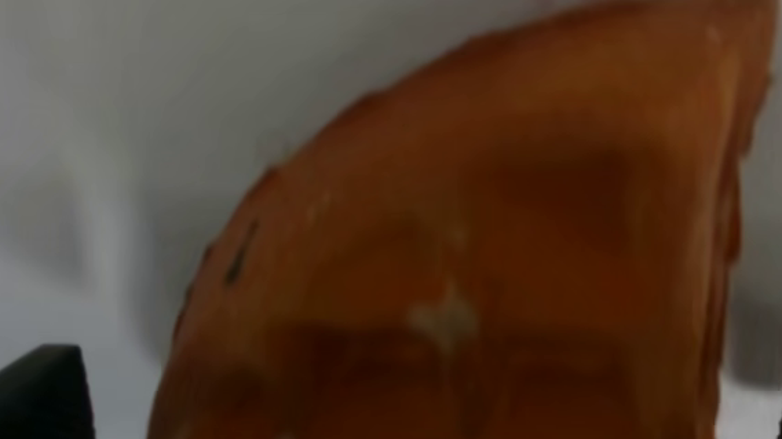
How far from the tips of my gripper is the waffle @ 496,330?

approx 3.1 cm

